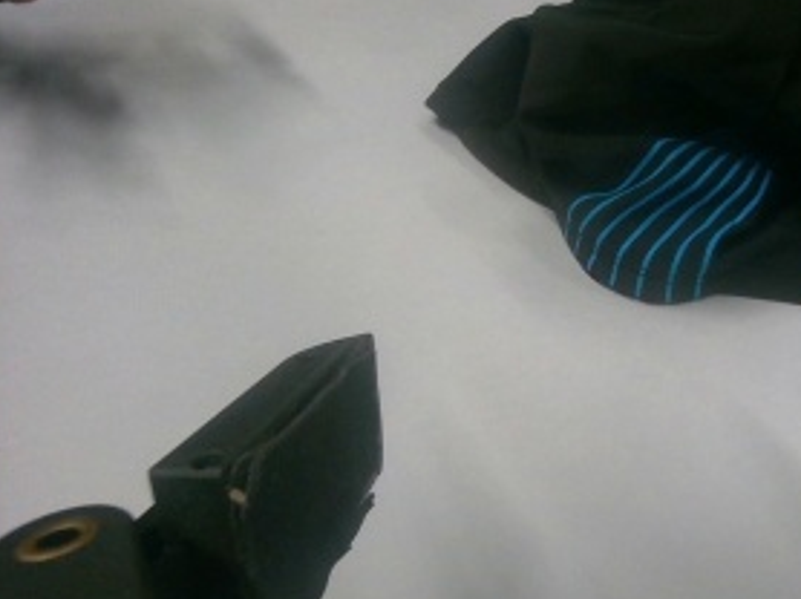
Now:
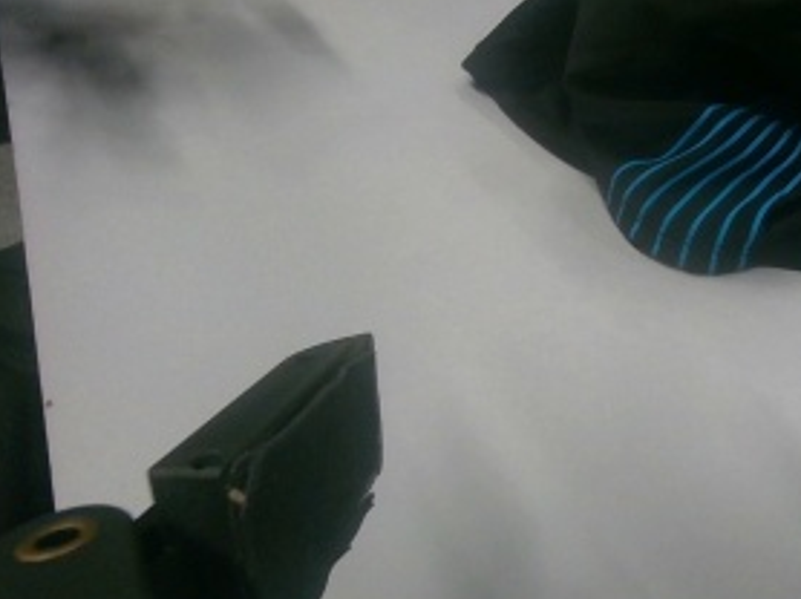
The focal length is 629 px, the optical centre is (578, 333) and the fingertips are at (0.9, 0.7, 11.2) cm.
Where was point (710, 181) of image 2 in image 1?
[663, 212]
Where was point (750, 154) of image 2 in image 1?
[701, 185]
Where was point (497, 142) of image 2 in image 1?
[459, 178]
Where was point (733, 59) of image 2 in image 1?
[679, 95]
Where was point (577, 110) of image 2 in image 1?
[534, 146]
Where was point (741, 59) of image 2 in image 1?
[687, 95]
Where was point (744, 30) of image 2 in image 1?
[688, 68]
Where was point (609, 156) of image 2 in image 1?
[566, 190]
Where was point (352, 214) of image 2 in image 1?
[315, 246]
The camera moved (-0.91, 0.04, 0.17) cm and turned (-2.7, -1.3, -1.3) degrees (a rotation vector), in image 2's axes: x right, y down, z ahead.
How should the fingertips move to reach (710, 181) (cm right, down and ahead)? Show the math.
In image 1: (663, 212)
Lens distortion: small
Without the rotation = (663, 212) rotated by (2.7, 1.3, 1.3) degrees = (682, 183)
Disparity in x = 682 - 710 = -28 px
Pixels from centre = 682 - 578 = 104 px
Depth = (focal length * move right - pixels from centre * move ahead) / disparity = (629 * (-0.91) - 104 * 0.17) / (-28) = (-572.39 - 17.68) / (-28) = -590.07 / (-28) = 21.1 cm
Right of the camera = (x - centre x) * depth / focal length = (710 - 578) * 21.1 / 629 = 4.4 cm
Down from the camera = (y - centre y) * depth / focal length = (181 - 333) * 21.1 / 629 = -5.1 cm
Offset = (right, down, depth) - fingertips = (4.4, -5.1, 21.1) - (0.9, 0.7, 11.2) = (3.5, -5.8, 9.9) cm
Between the fingers? no
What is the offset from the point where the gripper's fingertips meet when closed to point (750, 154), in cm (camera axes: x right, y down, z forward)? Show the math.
In image 1: (701, 185)
Lens distortion: small
Without the rotation = (701, 185) rotated by (2.7, 1.3, 1.3) degrees = (721, 156)
Disparity in x = 721 - 750 = -29 px
Pixels from centre = 721 - 578 = 143 px
Depth = (focal length * move right - pixels from centre * move ahead) / disparity = (629 * (-0.91) - 143 * 0.17) / (-29) = (-572.39 - 24.31) / (-29) = -596.7 / (-29) = 20.6 cm
Right of the camera = (x - centre x) * depth / focal length = (750 - 578) * 20.6 / 629 = 5.6 cm
Down from the camera = (y - centre y) * depth / focal length = (154 - 333) * 20.6 / 629 = -5.9 cm
Offset = (right, down, depth) - fingertips = (5.6, -5.9, 20.6) - (0.9, 0.7, 11.2) = (4.7, -6.6, 9.4) cm
Between the fingers? no
